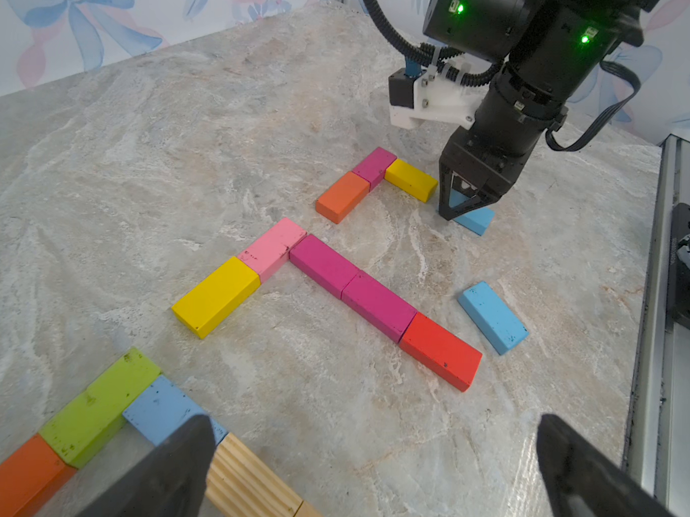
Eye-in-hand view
finger-to-spare blue block seen at (492, 316) gap: 8.7 in
camera range to the red block seen at (442, 352): 10.4 in
hand lateral shift for the red block seen at (442, 352): right: 2.0 in
